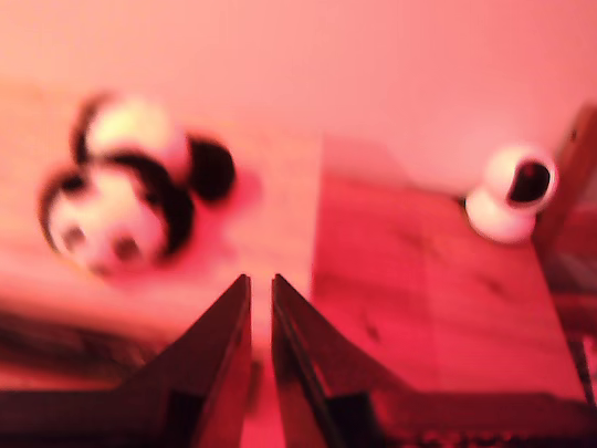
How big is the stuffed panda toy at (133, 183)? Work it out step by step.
True size ≈ 13.5 cm
Edges: (80, 268), (173, 122)
Size in pixels = √((173 − 80)² + (268 − 122)²) = 173 px
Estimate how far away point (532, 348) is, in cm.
53.1
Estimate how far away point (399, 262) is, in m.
0.61
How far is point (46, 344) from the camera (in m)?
0.45
